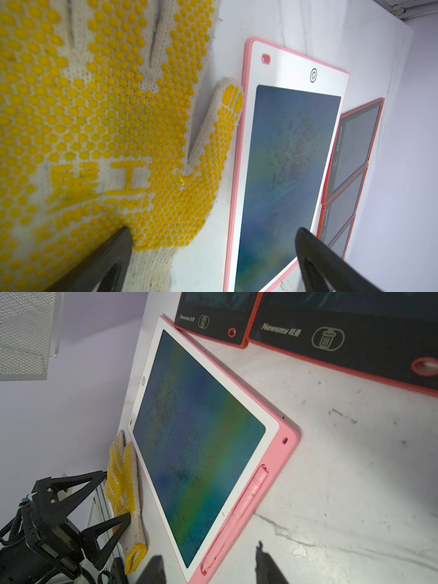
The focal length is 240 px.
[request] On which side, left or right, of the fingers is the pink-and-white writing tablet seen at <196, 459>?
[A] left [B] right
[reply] A
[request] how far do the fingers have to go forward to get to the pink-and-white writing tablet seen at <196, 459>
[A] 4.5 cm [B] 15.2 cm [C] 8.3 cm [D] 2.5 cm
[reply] B
